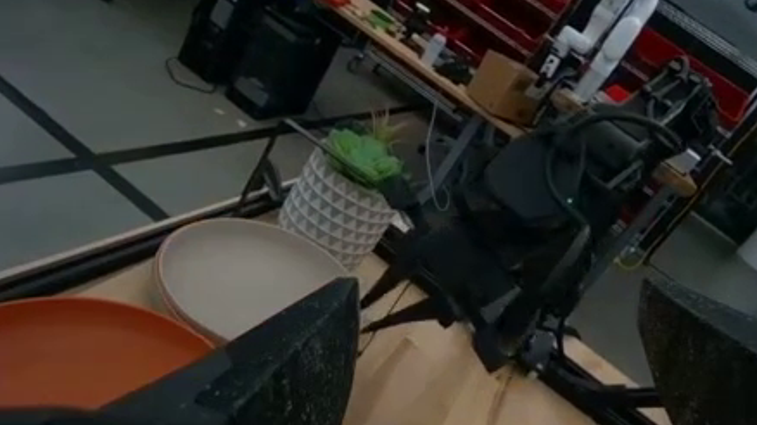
Using the camera on my hand, how far up or down is the orange plate at (47, 360) from where I point?
A) 0.15 meters up B) 0.15 meters down
B) 0.15 meters down
The orange plate at (47, 360) sideways from the fingers: how far?
A) 0.26 meters to the right B) 0.26 meters to the left
B) 0.26 meters to the left
What is the forward (approach-axis) distance from the jaw tips to the orange plate at (47, 360)?
A) 0.34 meters B) 0.19 meters
B) 0.19 meters
